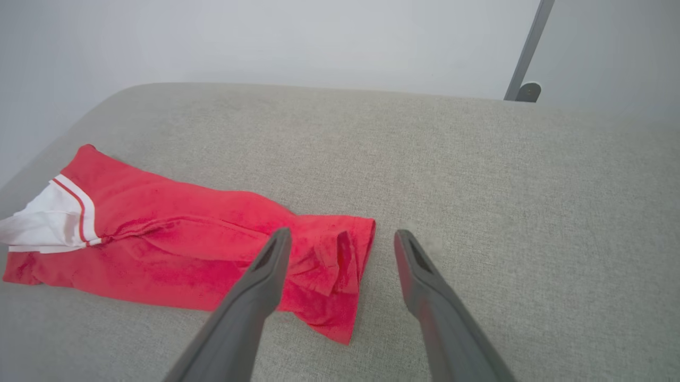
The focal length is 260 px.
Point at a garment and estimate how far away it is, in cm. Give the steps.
Position in the image: (128, 235)
Edges: (172, 306), (195, 185)
Span in pixels = √((195 − 172)² + (306 − 185)²) = 123 px
True span ≈ 12.1 cm
Distance = focal length × true span / span in pixels = 260 × 12.1 / 123 = 25.6 cm
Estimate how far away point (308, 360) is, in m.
0.206
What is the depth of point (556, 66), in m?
0.525
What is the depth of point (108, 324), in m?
0.251
